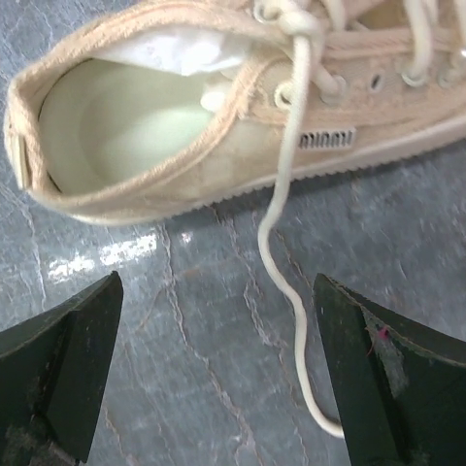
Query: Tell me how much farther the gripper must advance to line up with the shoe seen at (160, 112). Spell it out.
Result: fifty millimetres
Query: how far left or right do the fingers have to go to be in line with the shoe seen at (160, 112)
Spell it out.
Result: left twenty-two millimetres
